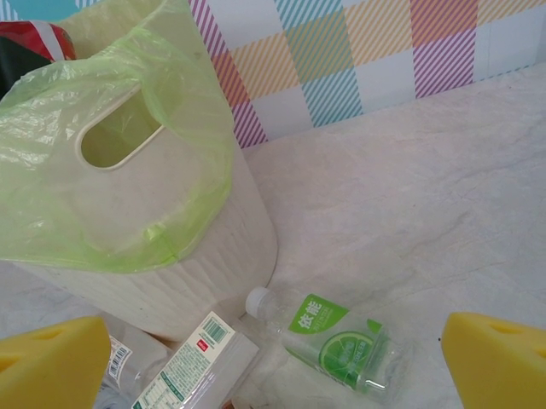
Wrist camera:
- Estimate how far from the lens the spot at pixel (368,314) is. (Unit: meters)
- approx. 0.342 m
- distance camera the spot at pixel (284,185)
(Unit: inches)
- approx. 20.3 in
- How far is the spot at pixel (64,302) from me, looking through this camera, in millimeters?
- approx. 511 mm
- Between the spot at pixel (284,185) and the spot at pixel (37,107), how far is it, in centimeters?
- approx. 37.8 cm
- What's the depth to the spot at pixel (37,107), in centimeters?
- approx. 16.3 cm
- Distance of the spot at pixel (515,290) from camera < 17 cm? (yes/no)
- no
